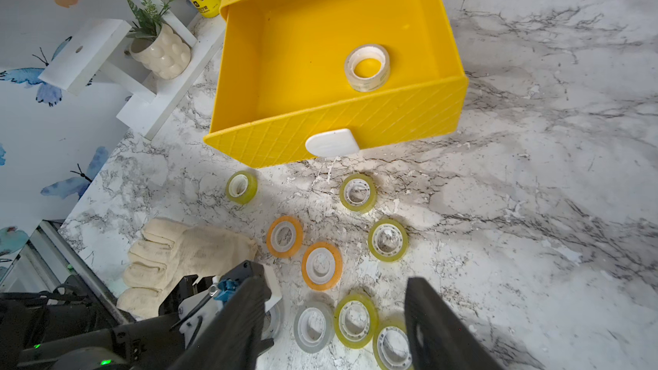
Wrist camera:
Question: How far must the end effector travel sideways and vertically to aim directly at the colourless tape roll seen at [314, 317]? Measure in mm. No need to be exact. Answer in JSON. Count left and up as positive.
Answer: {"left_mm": 17, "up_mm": -221}

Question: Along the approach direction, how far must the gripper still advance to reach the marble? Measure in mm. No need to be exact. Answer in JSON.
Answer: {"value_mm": 167}

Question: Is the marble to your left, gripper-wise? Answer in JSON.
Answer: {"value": false}

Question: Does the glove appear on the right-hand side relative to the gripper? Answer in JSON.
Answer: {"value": false}

